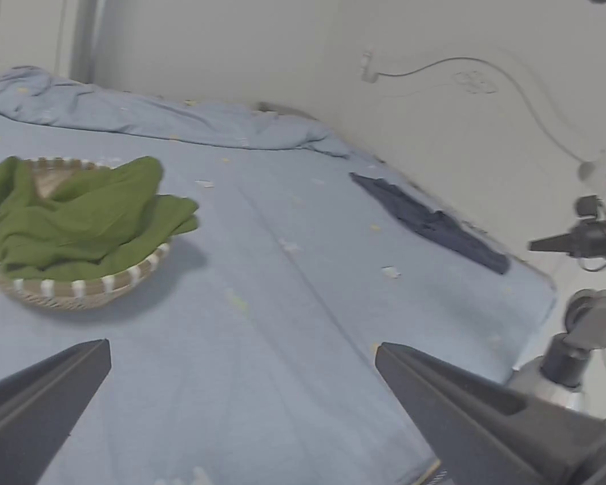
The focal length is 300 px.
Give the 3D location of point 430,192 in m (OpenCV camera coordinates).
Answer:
(0.612, -0.221, 1.374)

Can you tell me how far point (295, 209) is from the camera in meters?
0.718

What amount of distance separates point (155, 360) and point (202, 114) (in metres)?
0.893

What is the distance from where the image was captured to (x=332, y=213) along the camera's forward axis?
77.6 cm

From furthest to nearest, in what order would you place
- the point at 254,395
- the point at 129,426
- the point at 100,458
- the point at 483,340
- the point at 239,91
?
1. the point at 239,91
2. the point at 483,340
3. the point at 254,395
4. the point at 129,426
5. the point at 100,458

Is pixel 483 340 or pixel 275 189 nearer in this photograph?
pixel 483 340

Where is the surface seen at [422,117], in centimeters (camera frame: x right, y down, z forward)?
(61.0, -59.2, 136.0)

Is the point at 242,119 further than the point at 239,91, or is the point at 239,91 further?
the point at 239,91

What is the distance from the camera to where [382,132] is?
1.564 meters

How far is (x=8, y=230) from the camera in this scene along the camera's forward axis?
7.76 inches

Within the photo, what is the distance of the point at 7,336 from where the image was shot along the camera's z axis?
0.682 feet

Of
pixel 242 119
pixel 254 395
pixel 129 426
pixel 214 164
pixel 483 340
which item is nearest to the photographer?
pixel 129 426

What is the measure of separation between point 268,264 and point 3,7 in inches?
55.46

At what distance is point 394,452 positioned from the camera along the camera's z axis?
309mm

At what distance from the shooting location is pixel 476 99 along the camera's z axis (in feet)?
3.729

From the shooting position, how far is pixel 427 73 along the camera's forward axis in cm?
129.8

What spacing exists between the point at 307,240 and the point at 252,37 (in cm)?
169.5

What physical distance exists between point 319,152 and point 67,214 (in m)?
1.137

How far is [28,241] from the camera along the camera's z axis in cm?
20.8

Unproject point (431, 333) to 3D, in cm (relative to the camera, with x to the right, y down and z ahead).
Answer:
(23.2, 16.5, 52.0)

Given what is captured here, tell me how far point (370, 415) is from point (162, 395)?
0.788 feet

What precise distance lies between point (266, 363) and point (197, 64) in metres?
1.853

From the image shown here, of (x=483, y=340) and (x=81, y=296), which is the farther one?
(x=483, y=340)
